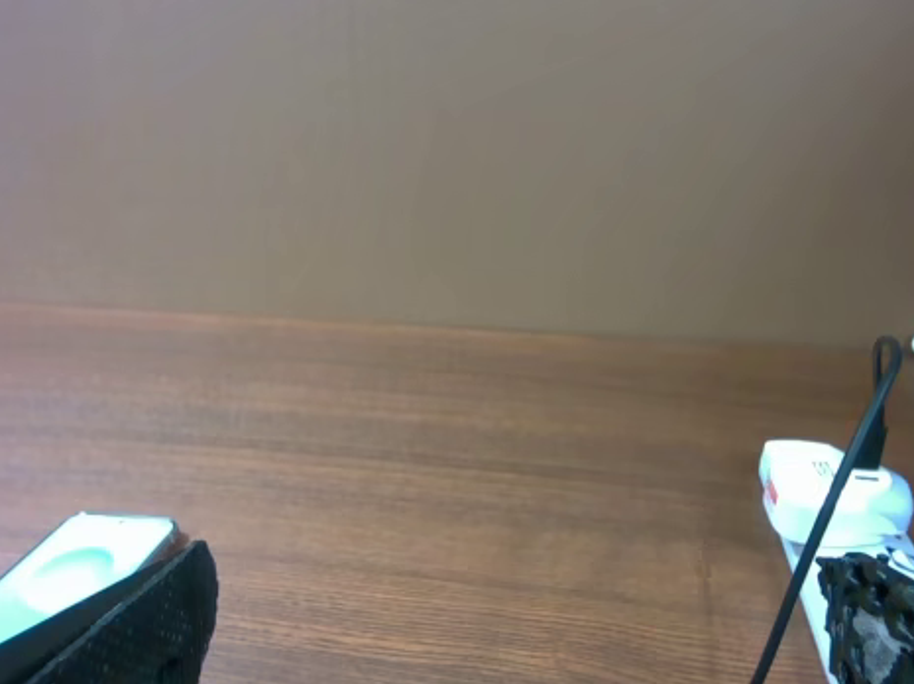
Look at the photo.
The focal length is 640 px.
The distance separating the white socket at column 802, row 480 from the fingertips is 0.29 metres.
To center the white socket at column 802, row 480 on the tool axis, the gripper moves 0.15 metres to the right and 0.13 metres down.
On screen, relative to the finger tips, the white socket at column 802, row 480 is higher.
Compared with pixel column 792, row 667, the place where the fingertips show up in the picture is higher.
